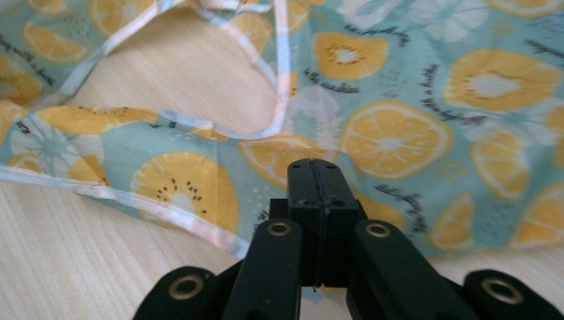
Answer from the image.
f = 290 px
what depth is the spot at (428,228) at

approximately 12.3 centimetres

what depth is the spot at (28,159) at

approximately 14.1 centimetres

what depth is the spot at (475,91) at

approximately 16.2 centimetres

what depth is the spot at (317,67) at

approximately 17.8 centimetres

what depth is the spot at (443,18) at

approximately 18.0 centimetres

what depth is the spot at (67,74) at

approximately 20.4 centimetres

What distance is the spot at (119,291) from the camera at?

approximately 14.5 centimetres

